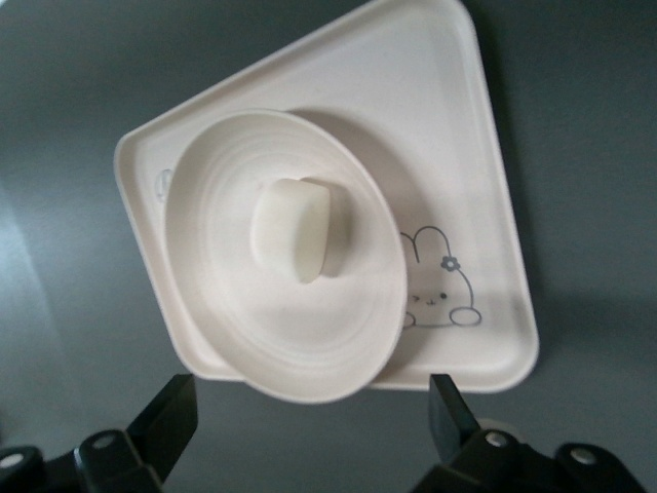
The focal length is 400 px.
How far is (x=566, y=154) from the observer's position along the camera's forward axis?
0.613ft

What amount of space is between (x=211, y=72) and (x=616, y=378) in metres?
0.306

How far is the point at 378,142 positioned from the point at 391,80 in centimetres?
3.3

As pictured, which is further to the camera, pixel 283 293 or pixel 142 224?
pixel 142 224

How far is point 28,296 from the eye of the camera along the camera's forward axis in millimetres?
502

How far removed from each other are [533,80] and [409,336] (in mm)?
156

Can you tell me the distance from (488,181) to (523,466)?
0.467 ft

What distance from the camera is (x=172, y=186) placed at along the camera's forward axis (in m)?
0.288

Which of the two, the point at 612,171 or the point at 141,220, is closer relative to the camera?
the point at 612,171

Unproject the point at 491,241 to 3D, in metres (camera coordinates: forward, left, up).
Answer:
(0.211, -0.085, 0.003)

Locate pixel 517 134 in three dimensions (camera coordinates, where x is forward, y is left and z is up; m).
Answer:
(0.194, -0.092, 0.056)

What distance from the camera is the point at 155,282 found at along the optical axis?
13.76 inches

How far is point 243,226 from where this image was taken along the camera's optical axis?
0.289 m

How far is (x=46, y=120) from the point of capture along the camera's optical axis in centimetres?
38.8

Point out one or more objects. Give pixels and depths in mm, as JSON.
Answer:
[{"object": "plate", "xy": [216, 308], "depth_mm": 321}, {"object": "tray", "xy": [484, 205], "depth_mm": 208}]

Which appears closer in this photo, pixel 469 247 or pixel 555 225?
pixel 555 225

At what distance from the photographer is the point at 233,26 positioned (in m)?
0.257

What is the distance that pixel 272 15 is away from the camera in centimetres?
24.2
